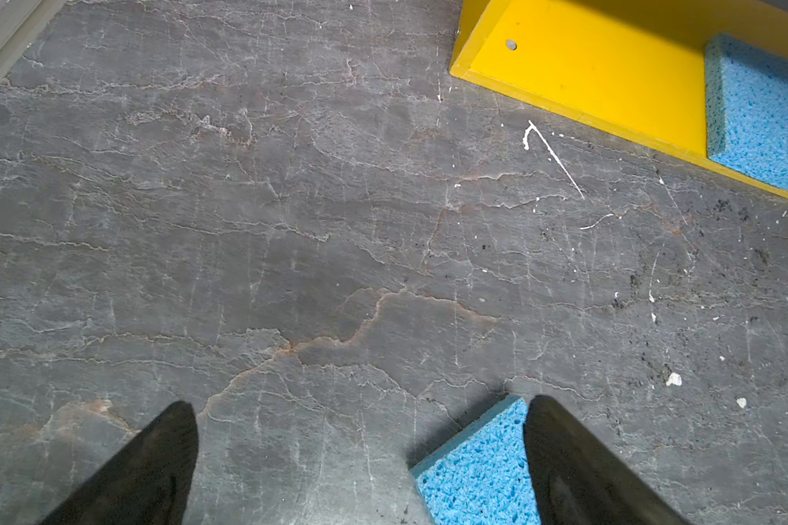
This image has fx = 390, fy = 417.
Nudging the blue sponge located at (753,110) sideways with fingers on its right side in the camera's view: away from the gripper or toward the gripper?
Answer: toward the gripper
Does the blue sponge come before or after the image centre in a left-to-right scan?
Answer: after
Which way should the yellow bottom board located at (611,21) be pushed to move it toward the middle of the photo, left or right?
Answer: left
